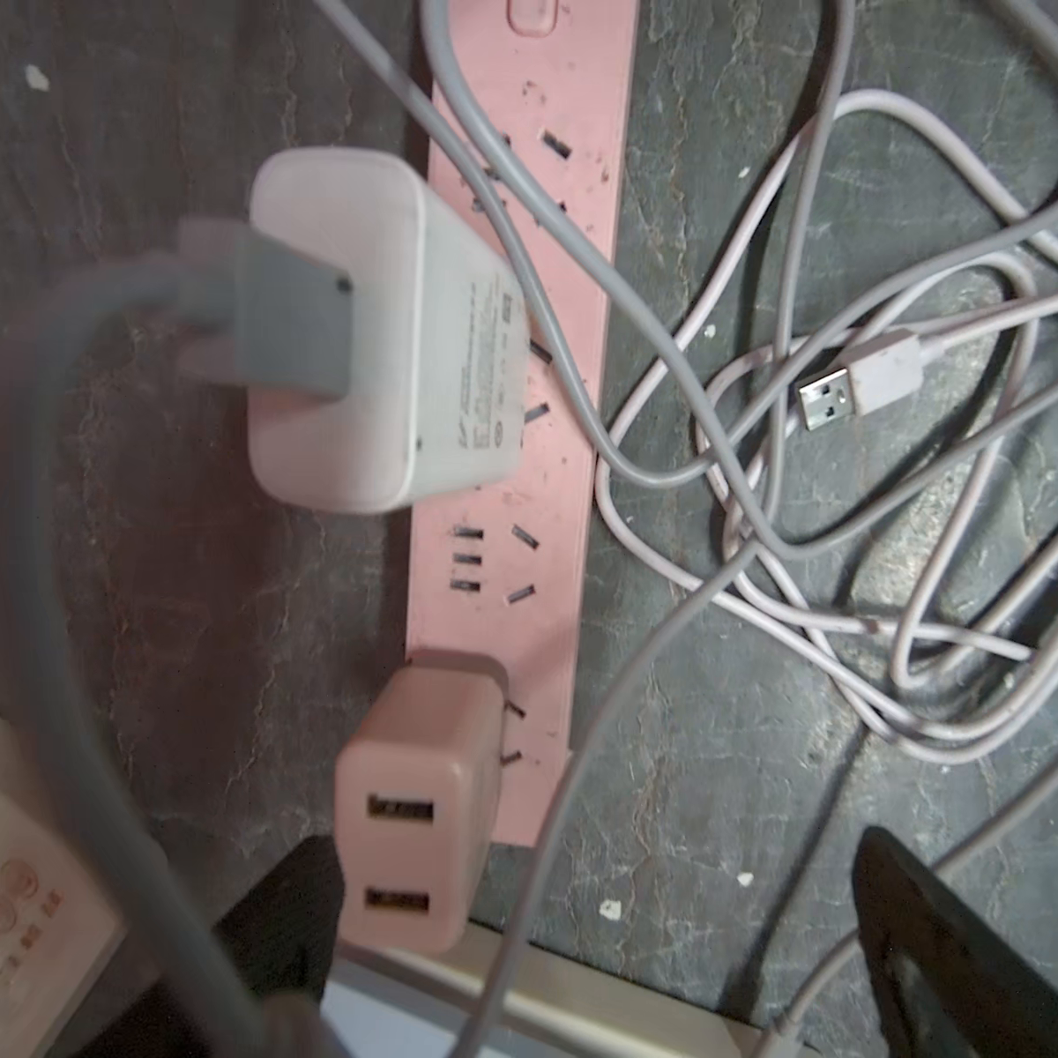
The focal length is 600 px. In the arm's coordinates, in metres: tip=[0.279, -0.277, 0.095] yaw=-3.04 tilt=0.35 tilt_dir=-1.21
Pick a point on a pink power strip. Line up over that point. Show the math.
Pink power strip: pixel (545, 53)
Spot straight below the gripper: (621, 665)
Error right in the image ≈ -0.016 m
Error up in the image ≈ 0.142 m
Image right, in the arm's axes = (cos(yaw), sin(yaw)) = (cos(-3.04), sin(-3.04)) = (-0.995, -0.101)
Image up, in the arm's axes = (-sin(yaw), cos(yaw)) = (0.101, -0.995)
Move = error right * image right + error up * image up = -0.016 * (-0.995, -0.101) + 0.142 * (0.101, -0.995) = (0.030, -0.140) m
New position = tip + move = (0.279, -0.277) + (0.030, -0.140) = (0.309, -0.417) m
Length of the move = sqrt(0.030^2 + (-0.140)^2) = 0.143 m
Already lined up (within 0.02 m)? 0.143 >= 0.02, so no
